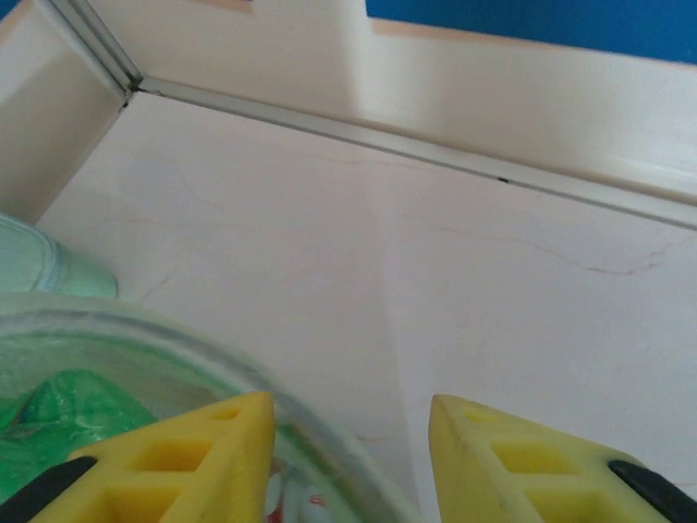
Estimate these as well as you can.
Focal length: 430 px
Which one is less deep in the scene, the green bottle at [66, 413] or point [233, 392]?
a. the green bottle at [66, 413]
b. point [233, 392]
b. point [233, 392]

